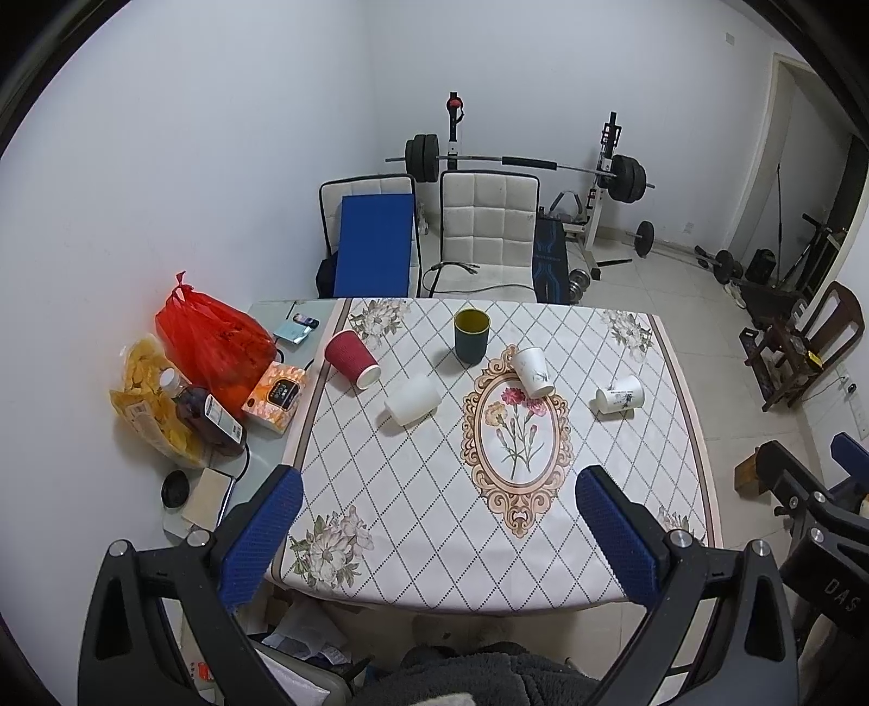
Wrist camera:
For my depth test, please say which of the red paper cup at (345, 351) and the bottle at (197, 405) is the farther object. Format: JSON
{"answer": "red paper cup"}

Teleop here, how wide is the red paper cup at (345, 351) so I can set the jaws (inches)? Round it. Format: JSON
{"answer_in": 3}

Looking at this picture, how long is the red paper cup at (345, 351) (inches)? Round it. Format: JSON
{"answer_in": 5}

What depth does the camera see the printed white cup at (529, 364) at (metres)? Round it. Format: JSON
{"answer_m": 0.65}

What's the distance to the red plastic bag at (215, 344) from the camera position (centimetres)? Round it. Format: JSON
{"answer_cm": 59}

